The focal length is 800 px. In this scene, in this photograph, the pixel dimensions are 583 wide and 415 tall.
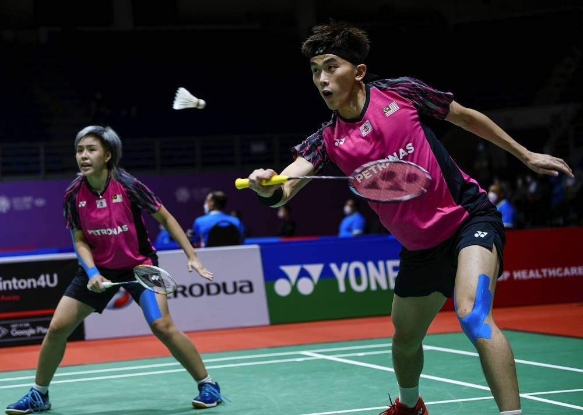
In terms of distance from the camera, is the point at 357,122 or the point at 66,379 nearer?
the point at 357,122

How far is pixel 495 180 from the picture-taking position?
15.4m

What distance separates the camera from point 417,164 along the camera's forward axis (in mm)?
3598

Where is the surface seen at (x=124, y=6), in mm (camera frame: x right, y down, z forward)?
(-4546, -5482, 21906)

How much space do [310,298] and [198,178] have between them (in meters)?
9.06

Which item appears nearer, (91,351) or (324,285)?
(91,351)

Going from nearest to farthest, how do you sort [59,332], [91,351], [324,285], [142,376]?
1. [59,332]
2. [142,376]
3. [91,351]
4. [324,285]

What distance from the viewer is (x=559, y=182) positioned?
16.0 meters

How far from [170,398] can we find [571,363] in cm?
310

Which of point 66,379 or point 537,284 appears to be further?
point 537,284

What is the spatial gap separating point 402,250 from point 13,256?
6.89 meters

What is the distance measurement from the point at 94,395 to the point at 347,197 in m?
14.3

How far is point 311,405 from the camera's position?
202 inches

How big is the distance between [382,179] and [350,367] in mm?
3429

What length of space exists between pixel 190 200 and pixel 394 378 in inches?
510

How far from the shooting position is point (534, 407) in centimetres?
476

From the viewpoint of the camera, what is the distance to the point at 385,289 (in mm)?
10164

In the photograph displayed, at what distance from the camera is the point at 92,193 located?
208 inches

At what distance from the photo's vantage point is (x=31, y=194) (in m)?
17.6

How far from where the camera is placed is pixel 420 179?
3393mm

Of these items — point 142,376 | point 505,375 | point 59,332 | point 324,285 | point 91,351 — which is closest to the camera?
point 505,375

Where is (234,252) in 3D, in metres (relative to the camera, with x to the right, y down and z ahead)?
(-0.68, 0.54, 9.59)

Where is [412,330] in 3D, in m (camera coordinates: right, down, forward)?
(0.59, 0.59, 3.89)
